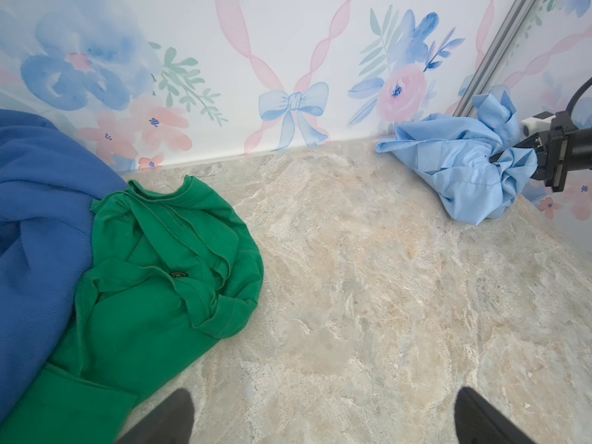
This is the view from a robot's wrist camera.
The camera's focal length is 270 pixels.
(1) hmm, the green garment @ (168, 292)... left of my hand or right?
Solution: left
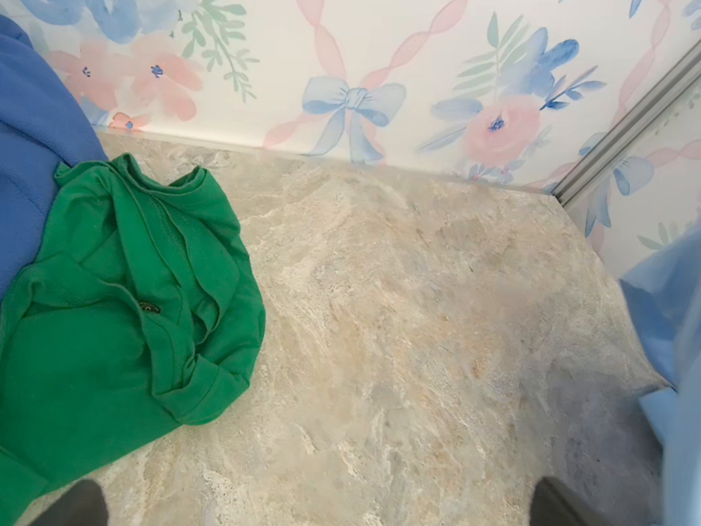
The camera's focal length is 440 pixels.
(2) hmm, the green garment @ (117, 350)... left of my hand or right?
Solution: left
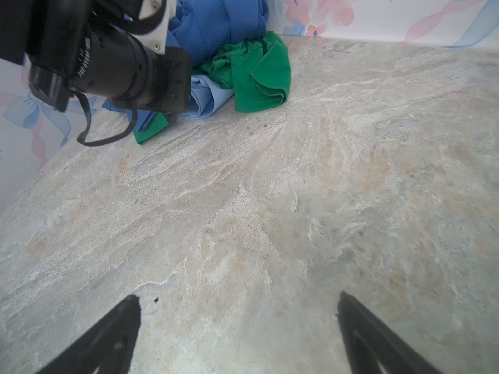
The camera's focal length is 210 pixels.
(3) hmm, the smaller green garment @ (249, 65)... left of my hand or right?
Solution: right
